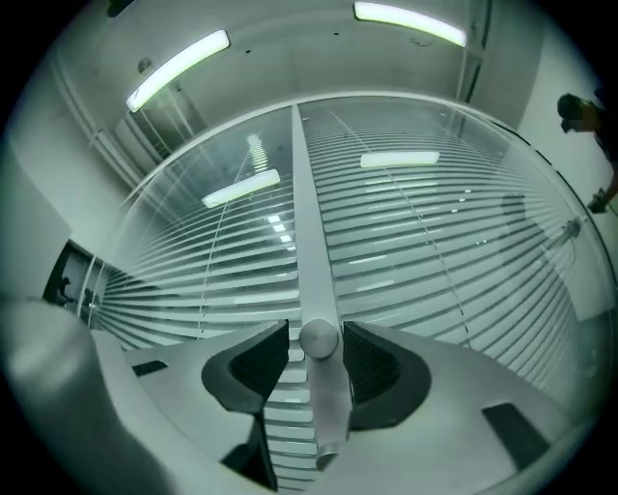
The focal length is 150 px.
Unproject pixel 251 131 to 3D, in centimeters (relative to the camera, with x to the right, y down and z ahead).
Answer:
(-28.7, -55.8, 57.0)

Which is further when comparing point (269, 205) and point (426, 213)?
point (269, 205)

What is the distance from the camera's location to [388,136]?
31.4cm

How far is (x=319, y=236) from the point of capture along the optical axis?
0.157 meters

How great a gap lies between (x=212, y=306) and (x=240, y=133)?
2.702 ft

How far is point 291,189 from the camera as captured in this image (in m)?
0.262

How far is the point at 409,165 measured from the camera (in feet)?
0.770

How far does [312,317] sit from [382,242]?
0.391ft

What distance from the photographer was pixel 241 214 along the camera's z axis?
0.844 ft

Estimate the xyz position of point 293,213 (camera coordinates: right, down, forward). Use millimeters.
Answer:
(-29, -55, 230)

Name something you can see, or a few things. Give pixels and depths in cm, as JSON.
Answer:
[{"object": "round metal knob", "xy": [319, 338], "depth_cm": 10.0}]

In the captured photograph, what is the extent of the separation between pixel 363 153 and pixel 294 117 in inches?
16.23

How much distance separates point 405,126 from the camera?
0.350 m

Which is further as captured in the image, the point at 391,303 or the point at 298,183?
the point at 298,183

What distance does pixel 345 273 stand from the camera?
15.7 cm

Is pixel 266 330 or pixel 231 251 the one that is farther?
pixel 231 251

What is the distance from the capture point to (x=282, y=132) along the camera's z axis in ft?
1.488

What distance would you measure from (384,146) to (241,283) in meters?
0.411
